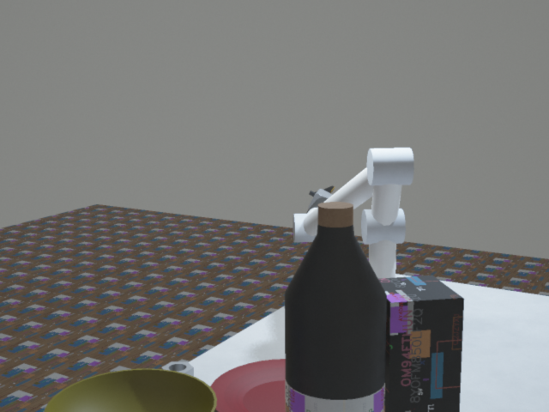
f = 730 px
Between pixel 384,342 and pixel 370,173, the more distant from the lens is pixel 370,173.
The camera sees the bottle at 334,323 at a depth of 59.8 cm.
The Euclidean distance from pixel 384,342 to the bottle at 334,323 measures 6.0 cm.
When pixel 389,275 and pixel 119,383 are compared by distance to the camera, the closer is pixel 119,383.
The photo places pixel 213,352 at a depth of 110.4 cm.
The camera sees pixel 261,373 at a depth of 100.4 cm.
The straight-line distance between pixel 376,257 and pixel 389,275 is 3.7 cm.
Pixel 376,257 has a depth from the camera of 118.4 cm.
